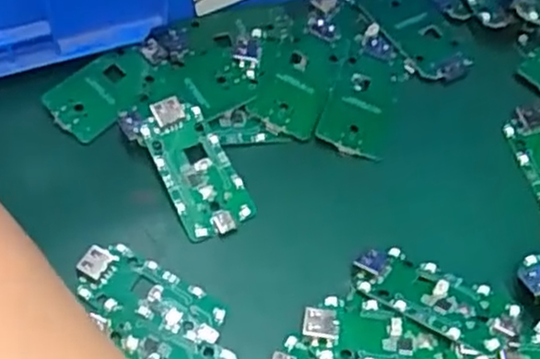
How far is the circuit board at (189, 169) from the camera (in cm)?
31.7
